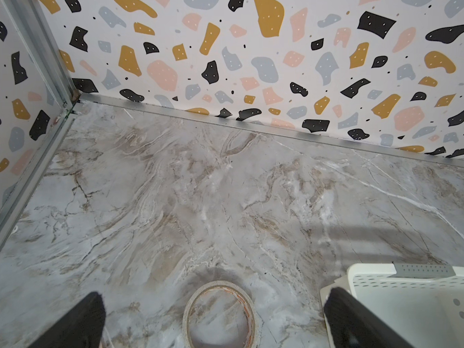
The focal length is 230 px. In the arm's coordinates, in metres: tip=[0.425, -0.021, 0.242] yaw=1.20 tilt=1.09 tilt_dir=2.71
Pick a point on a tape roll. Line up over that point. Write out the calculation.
Tape roll: pixel (220, 285)
Going straight down, the gripper lands at: (190, 332)
Error right in the image ≈ 0.035 m
Error up in the image ≈ 0.048 m
Image right, in the arm's axes = (cos(yaw), sin(yaw)) = (cos(1.20), sin(1.20)) = (0.362, 0.932)
Image up, in the arm's axes = (-sin(yaw), cos(yaw)) = (-0.932, 0.362)
Move = error right · image right + error up · image up = 0.035 · (0.362, 0.932) + 0.048 · (-0.932, 0.362) = (-0.032, 0.050) m
Goal = tip + move = (0.425, -0.021) + (-0.032, 0.050) = (0.393, 0.029) m
Distance to move = √((-0.032)² + 0.050²) = 0.059 m
Lined up before moving (within 0.02 m)? 0.059 ≥ 0.02, so no
